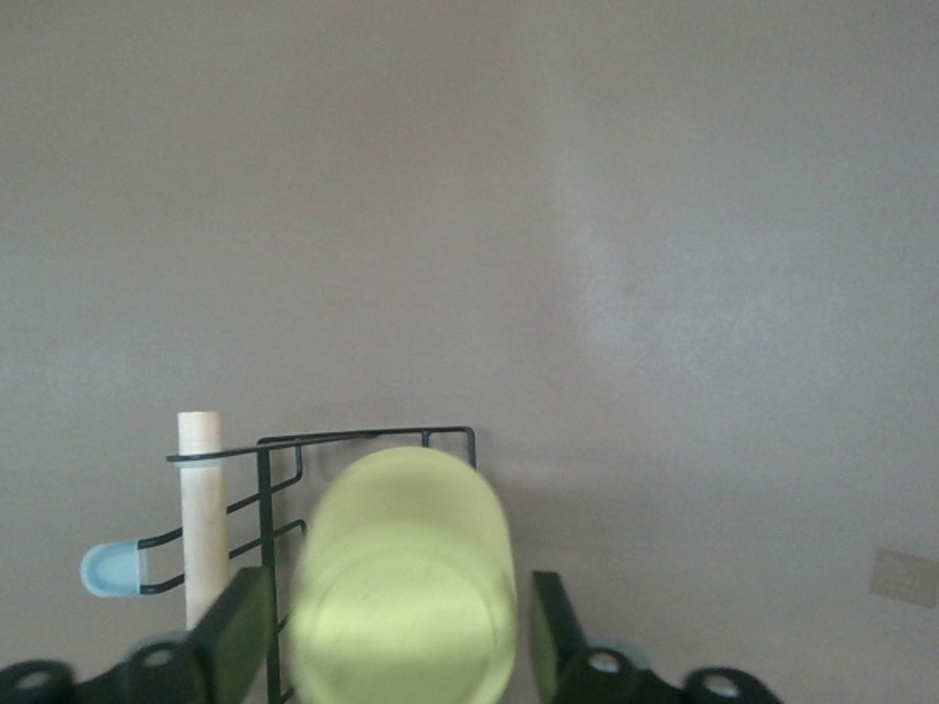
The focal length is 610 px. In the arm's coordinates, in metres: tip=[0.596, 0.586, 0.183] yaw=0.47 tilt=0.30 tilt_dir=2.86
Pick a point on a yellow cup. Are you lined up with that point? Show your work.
Yellow cup: at (402, 620)
Where the gripper would land: (403, 596)
Offset right in the picture ~ 0.008 m
Offset up in the picture ~ 0.002 m
Picture right, in the arm's axes = (cos(yaw), sin(yaw)) = (cos(0.47), sin(0.47)) = (0.892, 0.453)
Picture up, in the arm's axes = (-sin(yaw), cos(yaw)) = (-0.453, 0.892)
Move = offset right * picture right + offset up * picture up = 0.008 * (0.892, 0.453) + 0.002 * (-0.453, 0.892) = (0.006, 0.005) m
Goal = tip + move = (0.596, 0.586) + (0.006, 0.005) = (0.602, 0.591) m
Distance to move = sqrt(0.006**2 + 0.005**2) = 0.008 m
Lined up (within 0.02 m)? 0.008 < 0.02, so yes
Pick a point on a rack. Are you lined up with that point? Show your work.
Rack: at (291, 444)
Where the gripper would land: (403, 596)
Offset right in the picture ~ -0.116 m
Offset up in the picture ~ 0.039 m
Picture right, in the arm's axes = (cos(yaw), sin(yaw)) = (cos(0.47), sin(0.47)) = (0.892, 0.453)
Picture up, in the arm's axes = (-sin(yaw), cos(yaw)) = (-0.453, 0.892)
Move = offset right * picture right + offset up * picture up = -0.116 * (0.892, 0.453) + 0.039 * (-0.453, 0.892) = (-0.121, -0.018) m
Goal = tip + move = (0.596, 0.586) + (-0.121, -0.018) = (0.475, 0.568) m
Distance to move = sqrt((-0.121)**2 + (-0.018)**2) = 0.122 m
Lined up (within 0.02 m)? 0.122 >= 0.02, so no
